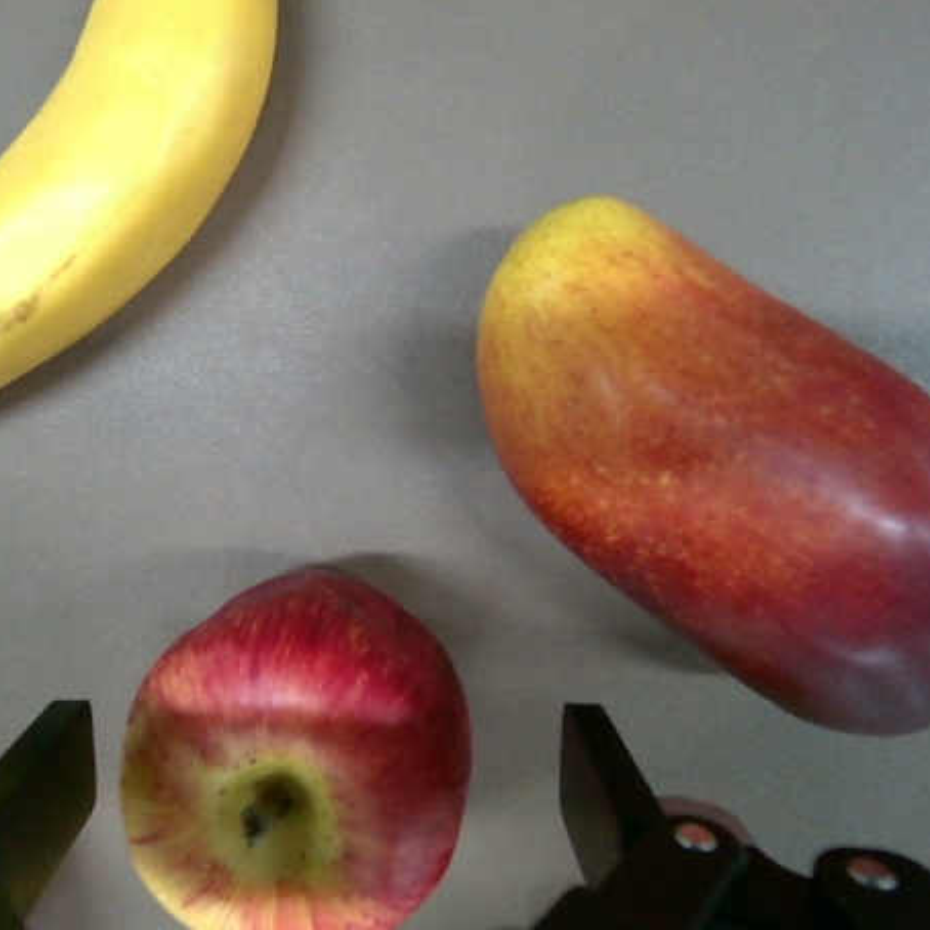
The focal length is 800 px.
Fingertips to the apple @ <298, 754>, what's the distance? Distance from the claw tips to the apple @ <298, 754> is estimated at 2.6 centimetres.
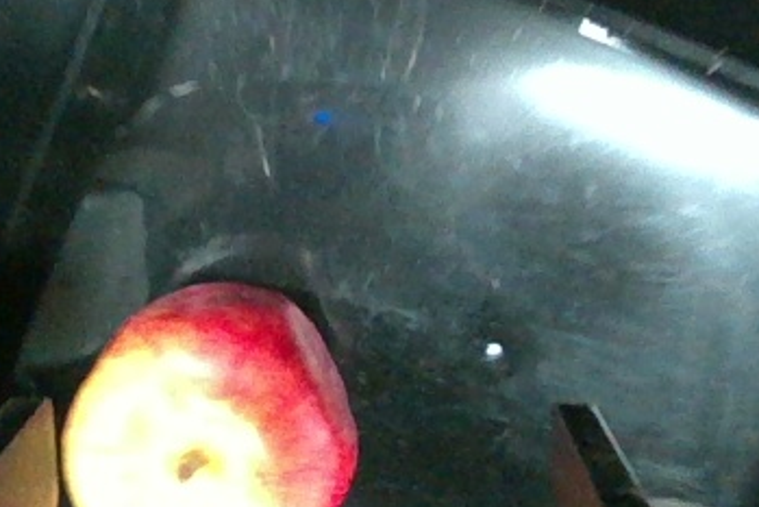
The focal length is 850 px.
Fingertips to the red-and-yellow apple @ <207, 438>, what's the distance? Distance from the claw tips to the red-and-yellow apple @ <207, 438> is estimated at 3.3 centimetres.
